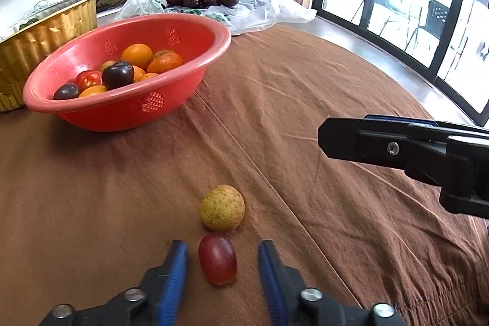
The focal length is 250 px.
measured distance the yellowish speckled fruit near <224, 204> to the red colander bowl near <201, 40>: 18.2 cm
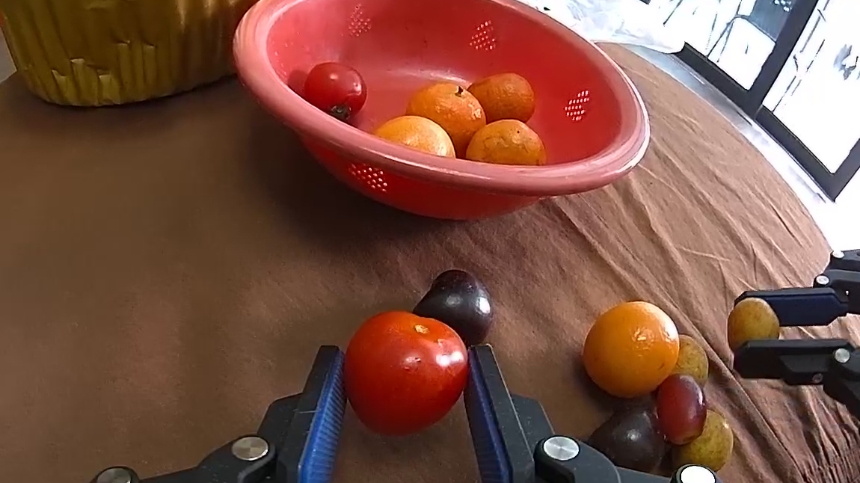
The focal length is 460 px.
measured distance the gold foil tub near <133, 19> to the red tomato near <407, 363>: 20.2 cm
